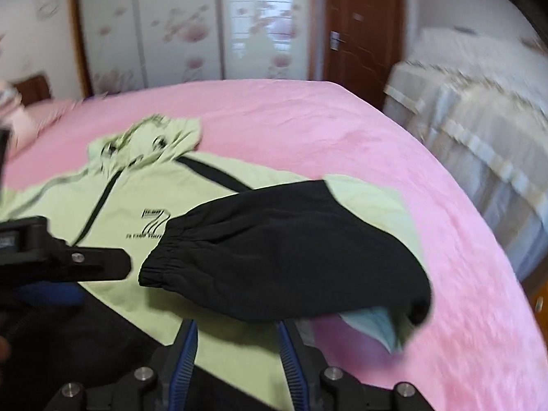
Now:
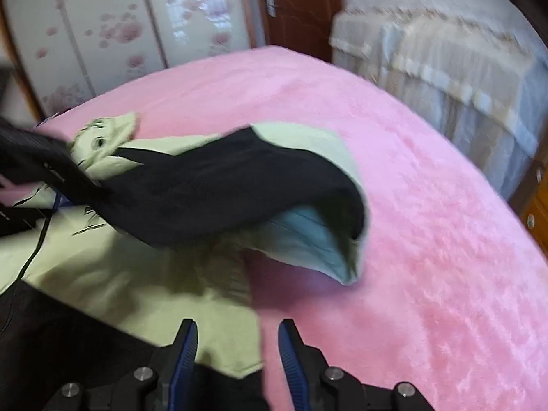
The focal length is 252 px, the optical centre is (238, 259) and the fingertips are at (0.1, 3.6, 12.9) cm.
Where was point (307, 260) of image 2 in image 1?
[367, 327]
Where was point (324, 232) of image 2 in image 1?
[384, 303]
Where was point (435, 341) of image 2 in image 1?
[451, 409]
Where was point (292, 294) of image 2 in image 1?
[347, 353]
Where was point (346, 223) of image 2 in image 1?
[405, 301]
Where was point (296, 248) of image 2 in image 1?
[359, 313]
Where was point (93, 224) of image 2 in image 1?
[151, 232]
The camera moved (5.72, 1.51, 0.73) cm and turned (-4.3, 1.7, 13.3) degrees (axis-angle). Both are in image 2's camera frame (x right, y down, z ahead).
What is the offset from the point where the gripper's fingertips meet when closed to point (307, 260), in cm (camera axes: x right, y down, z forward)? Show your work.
In image 1: (367, 327)
Lens distortion: too large to triangulate
Depth ≈ 16.5 cm
Right of the camera ≈ 4.7 cm
Down from the camera ≈ 0.1 cm
From the fingertips = (right, down, depth) - fingertips = (4.7, 0.1, 16.5) - (0.1, 3.6, 12.9) = (4.6, -3.5, 3.6) cm
Between the fingers? no
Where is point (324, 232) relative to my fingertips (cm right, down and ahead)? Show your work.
In image 1: (384, 303)
Lens distortion: too large to triangulate
Depth ≈ 16.1 cm
Right of the camera ≈ 5.8 cm
Down from the camera ≈ -1.8 cm
From the fingertips = (right, down, depth) - fingertips = (5.8, -1.8, 16.1) - (0.1, 3.6, 12.9) = (5.7, -5.4, 3.2) cm
Between the fingers? no
